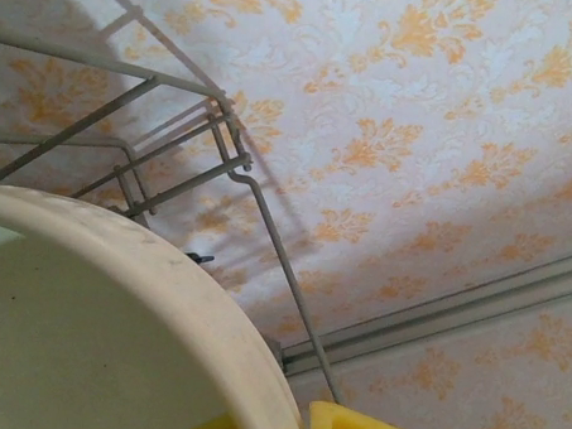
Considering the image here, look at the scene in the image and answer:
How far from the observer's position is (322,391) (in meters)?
0.583

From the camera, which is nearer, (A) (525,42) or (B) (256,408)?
(B) (256,408)

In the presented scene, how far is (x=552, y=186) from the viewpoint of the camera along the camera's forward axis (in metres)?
0.383

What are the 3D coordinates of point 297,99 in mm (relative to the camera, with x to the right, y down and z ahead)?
(7, -66, 286)

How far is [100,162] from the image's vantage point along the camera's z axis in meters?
0.304

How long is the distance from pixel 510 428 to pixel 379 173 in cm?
30.8

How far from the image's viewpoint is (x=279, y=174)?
0.341m

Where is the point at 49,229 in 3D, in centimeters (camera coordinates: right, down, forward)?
(-3.2, 0.2, 6.8)

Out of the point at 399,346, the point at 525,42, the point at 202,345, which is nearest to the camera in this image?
the point at 202,345

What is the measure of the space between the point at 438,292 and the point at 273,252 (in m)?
0.209

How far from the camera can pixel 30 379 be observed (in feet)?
0.405

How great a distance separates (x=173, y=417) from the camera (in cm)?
11.3

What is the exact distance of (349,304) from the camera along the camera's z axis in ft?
1.725

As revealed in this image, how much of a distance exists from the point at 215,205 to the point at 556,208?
285 millimetres

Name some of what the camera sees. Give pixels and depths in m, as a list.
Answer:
- cream-white bowl (77, 372): 0.121 m
- wallpapered wall (456, 70): 0.281 m

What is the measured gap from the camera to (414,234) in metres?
0.423

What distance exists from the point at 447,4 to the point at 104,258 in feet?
0.770

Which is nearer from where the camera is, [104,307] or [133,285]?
[133,285]
